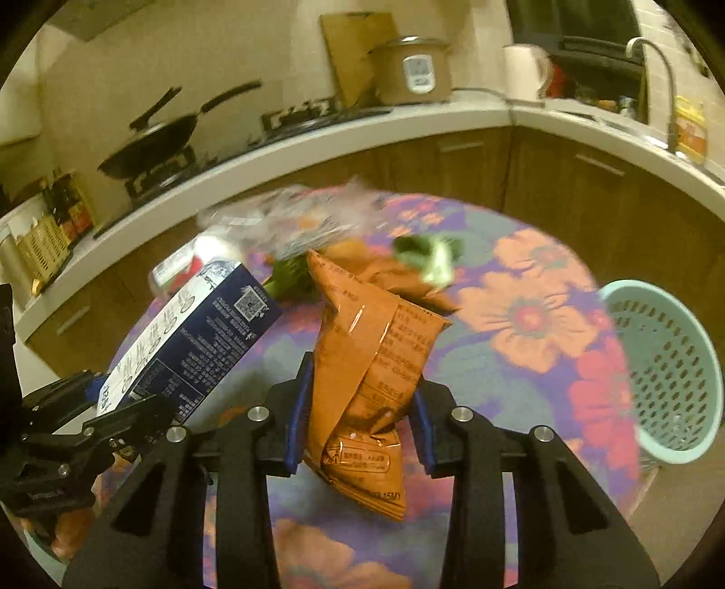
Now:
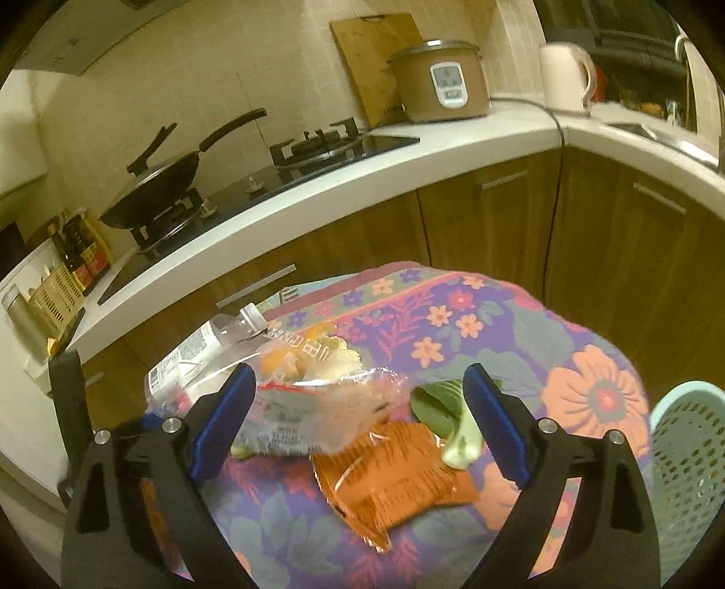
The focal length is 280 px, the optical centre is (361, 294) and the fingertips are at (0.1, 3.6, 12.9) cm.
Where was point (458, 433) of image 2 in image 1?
[431, 264]
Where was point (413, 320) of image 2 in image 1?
[388, 217]
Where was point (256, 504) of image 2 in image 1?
[258, 352]
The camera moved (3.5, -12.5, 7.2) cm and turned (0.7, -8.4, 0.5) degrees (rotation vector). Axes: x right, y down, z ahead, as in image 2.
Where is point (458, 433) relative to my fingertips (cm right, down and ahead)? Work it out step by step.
In image 1: (431, 264)
Lens distortion: too large to triangulate
Estimated depth ~ 16.9 cm
Right of the camera ~ 6.7 cm
Down from the camera ~ 9.7 cm
Offset = (right, down, depth) - fingertips = (6.7, 9.7, 16.9) - (0.1, 3.6, 12.9) = (6.6, 6.1, 4.0) cm
Between the fingers? no
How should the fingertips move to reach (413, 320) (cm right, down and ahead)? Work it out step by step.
In image 1: (388, 217)
Lens distortion: small
Corrected for the turn = (388, 217) rotated by (-0.7, 8.4, -0.5) degrees = (429, 218)
Parallax in y = 218 - 320 = -102 px
Pixels from centre = 218 - 294 = -76 px
Depth = (focal length * move down - pixels from centre * move ahead) / parallax = (280 * (-12.5) - (-76) * 7.2) / (-102) = (-3500 - (-547.2)) / (-102) = -2952.8 / (-102) = 28.9 cm
Right of the camera = (x - centre x) * depth / focal length = (413 - 361) * 28.9 / 280 = 5.4 cm
Down from the camera = (y - centre y) * depth / focal length = (320 - 294) * 28.9 / 280 = 2.7 cm
Offset = (right, down, depth) - fingertips = (5.4, 2.7, 28.9) - (0.1, 3.6, 12.9) = (5.3, -0.9, 16.0) cm
Between the fingers? no
